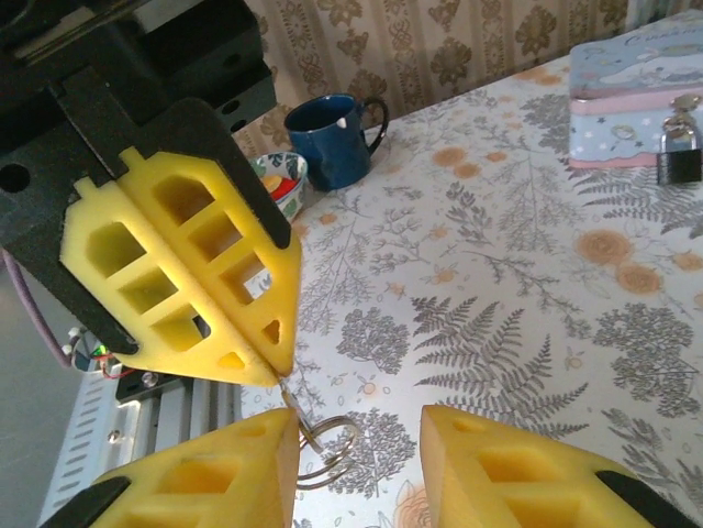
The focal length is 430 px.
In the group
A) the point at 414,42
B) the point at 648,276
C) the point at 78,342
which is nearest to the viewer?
the point at 648,276

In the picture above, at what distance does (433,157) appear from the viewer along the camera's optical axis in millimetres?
518

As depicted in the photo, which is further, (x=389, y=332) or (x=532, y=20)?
(x=532, y=20)

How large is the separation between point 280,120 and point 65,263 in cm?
61.9

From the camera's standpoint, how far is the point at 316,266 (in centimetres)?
43.4

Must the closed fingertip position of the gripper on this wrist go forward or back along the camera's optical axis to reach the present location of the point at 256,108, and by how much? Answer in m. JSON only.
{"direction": "forward", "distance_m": 0.052}

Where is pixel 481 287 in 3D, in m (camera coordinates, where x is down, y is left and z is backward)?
(0.020, -0.106, -0.357)

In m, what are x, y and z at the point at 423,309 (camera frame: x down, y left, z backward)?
(0.038, -0.057, -0.358)

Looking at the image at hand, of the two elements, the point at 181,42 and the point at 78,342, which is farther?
the point at 78,342

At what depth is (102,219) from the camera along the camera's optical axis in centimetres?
9.0

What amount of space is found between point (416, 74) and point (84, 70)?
2.151 ft

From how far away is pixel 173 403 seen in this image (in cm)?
36.1

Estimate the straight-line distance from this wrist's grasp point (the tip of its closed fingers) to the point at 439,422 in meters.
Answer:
0.021

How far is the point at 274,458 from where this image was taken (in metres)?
0.070

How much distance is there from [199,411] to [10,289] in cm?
40.8

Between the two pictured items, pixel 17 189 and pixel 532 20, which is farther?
pixel 532 20

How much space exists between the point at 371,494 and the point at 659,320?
0.745 feet

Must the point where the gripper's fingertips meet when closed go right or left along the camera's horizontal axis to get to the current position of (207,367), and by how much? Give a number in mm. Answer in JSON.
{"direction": "left", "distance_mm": 37}

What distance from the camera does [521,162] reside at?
0.464 meters

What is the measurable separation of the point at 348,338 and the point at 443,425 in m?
0.283

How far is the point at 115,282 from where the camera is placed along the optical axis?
93 millimetres

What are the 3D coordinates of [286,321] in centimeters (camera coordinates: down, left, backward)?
(1.5, 1.7, -10.8)

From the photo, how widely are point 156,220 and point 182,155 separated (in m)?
0.015

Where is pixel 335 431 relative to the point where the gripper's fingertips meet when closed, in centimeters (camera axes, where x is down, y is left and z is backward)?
(8.2, 1.5, -20.7)

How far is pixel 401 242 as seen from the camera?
42.5 centimetres

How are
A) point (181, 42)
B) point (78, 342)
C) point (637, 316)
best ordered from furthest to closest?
point (78, 342) → point (637, 316) → point (181, 42)

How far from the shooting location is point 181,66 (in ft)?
0.355
